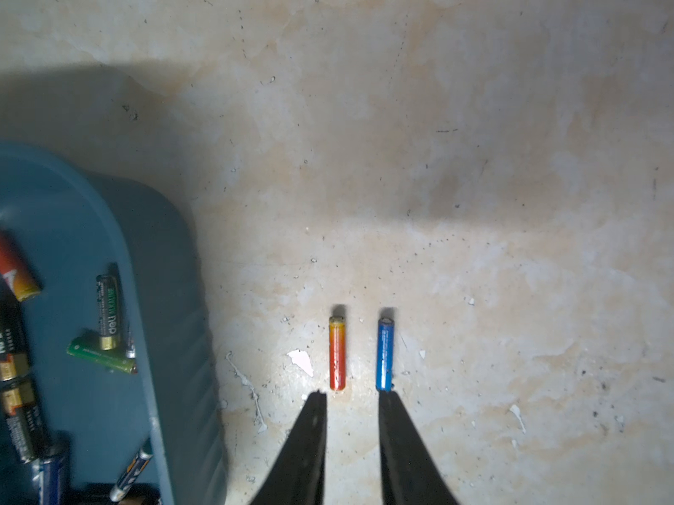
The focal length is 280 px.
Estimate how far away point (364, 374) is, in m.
0.183
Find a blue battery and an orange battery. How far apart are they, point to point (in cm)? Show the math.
Blue battery: pixel (386, 323), depth ≈ 17.1 cm
Orange battery: pixel (335, 321), depth ≈ 17.1 cm
Offset in the image plane ≈ 3.0 cm
Depth offset = 17.1 − 17.1 = 0.0 cm
Total distance = √(offset in the image plane² + depth offset²) = √(3.0² + 0.0²) = 3.0 cm
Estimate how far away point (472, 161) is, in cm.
16.6
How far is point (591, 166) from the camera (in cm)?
16.4
